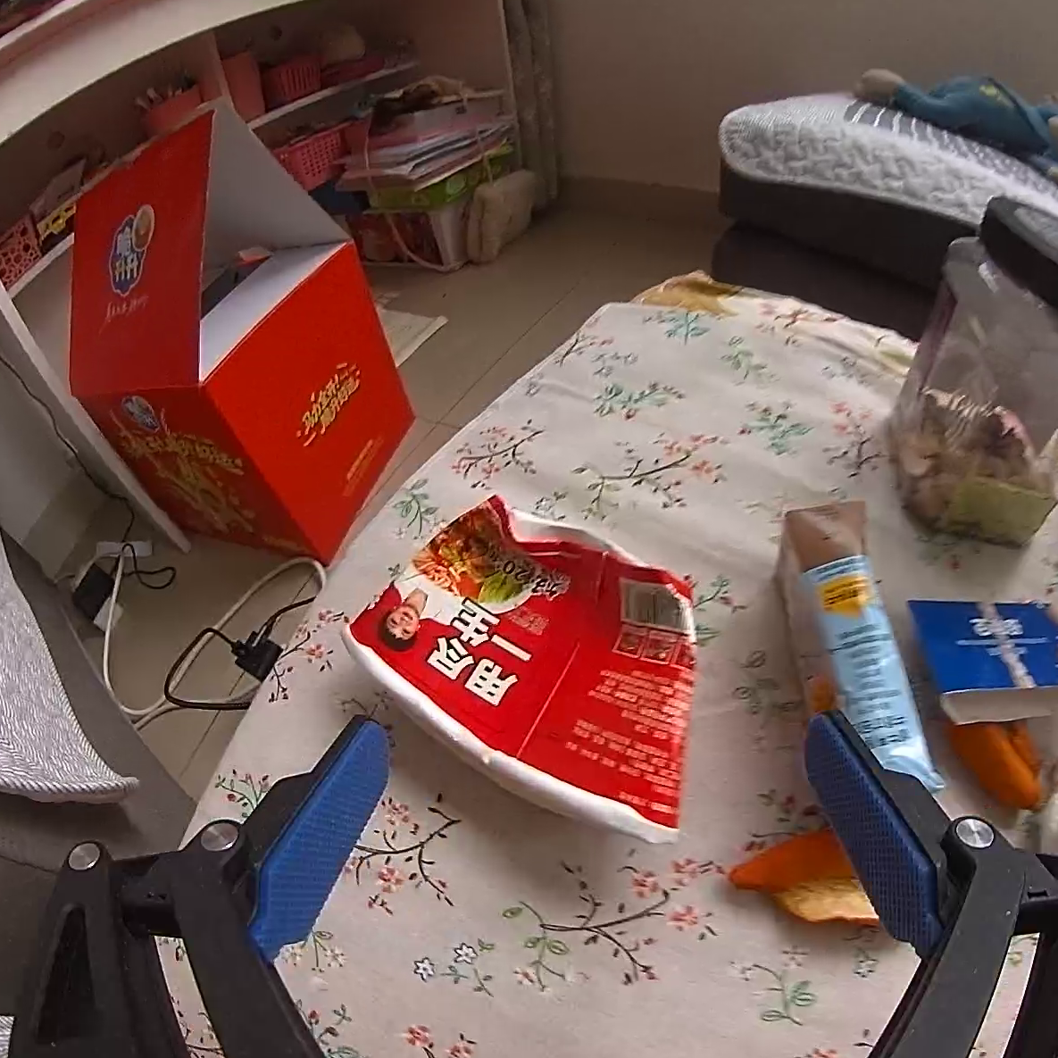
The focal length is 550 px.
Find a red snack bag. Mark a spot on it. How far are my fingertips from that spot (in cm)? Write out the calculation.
Where the fingertips would meet: at (596, 716), depth: about 13.1 cm
Red snack bag: at (544, 670), depth: about 19.6 cm
Ahead = object depth - fingertip depth = 19.6 - 13.1 = 6.5 cm
Right of the fingertips: about -1.9 cm
Down from the fingertips: about 0.0 cm
Distance = sqrt(ahead^2 + right^2 + down^2) = sqrt(6.5^2 + (-1.9)^2 + 0.0^2) = 6.8 cm
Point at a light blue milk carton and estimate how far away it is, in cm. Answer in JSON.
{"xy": [853, 641], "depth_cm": 17.1}
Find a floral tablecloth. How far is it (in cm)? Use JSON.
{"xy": [572, 946], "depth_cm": 17.0}
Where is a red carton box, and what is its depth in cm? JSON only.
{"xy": [242, 383], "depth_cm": 39.9}
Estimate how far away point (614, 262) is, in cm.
92.4
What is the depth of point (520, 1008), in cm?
15.7
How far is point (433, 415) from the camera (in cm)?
72.2
